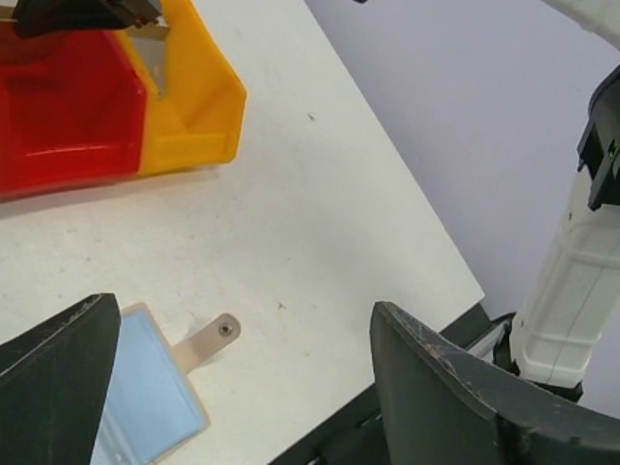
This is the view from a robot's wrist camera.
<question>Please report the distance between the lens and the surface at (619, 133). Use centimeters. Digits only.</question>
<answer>36.8</answer>
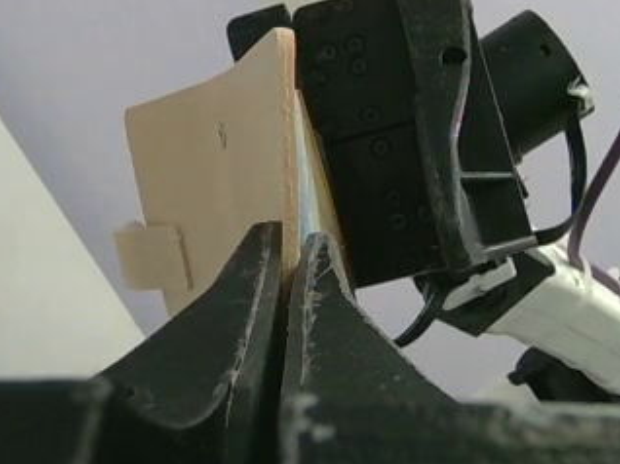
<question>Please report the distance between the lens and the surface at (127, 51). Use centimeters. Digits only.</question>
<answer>89.2</answer>
